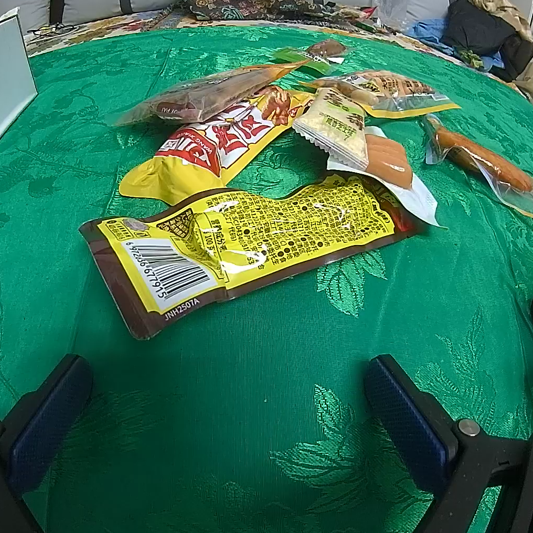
### Determine whether the yellow pack at [202, 156] is wider than 1.8 centimeters.
yes

